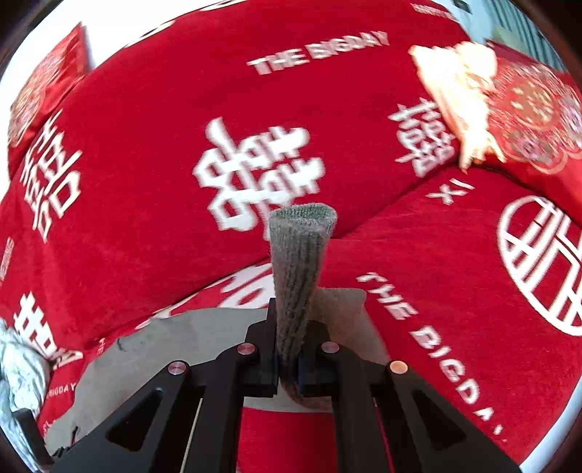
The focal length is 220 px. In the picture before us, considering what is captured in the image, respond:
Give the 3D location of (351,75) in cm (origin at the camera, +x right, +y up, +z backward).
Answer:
(12.2, 31.8, -30.7)

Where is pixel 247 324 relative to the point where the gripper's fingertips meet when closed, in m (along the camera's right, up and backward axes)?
(-0.053, -0.067, -0.162)

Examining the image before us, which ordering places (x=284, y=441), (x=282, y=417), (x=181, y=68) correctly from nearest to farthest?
(x=284, y=441)
(x=282, y=417)
(x=181, y=68)

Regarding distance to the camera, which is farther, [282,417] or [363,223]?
[363,223]

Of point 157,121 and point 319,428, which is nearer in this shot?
point 319,428

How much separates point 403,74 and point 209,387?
0.539 m

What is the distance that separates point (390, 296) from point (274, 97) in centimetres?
35.3

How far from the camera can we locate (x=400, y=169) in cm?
35.5

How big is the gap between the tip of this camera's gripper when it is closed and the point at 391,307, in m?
0.195

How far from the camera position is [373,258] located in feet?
1.083

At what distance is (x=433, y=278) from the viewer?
253 millimetres

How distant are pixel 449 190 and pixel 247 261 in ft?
1.375

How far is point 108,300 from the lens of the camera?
1.078 ft

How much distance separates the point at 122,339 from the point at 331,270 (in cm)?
46.3

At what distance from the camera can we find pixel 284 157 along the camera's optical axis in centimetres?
33.1

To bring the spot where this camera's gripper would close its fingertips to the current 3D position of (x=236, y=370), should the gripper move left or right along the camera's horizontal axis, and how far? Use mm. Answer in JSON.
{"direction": "left", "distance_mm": 18}

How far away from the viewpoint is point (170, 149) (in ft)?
0.958

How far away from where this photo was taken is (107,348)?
1.172 ft

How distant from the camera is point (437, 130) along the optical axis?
0.336m

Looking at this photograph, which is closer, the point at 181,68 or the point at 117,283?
the point at 181,68

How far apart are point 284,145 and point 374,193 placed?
17.5 cm

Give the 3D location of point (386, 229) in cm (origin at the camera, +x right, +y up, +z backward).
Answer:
(17.4, 3.3, -35.6)

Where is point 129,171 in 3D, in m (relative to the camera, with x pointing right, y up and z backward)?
(-0.254, 0.125, -0.285)

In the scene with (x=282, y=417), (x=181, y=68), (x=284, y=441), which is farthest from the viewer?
(x=181, y=68)

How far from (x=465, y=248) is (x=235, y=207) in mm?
349

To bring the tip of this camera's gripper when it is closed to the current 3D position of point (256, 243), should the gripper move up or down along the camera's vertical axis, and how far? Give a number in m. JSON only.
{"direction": "up", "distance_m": 0.044}

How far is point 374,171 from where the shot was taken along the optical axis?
352 millimetres
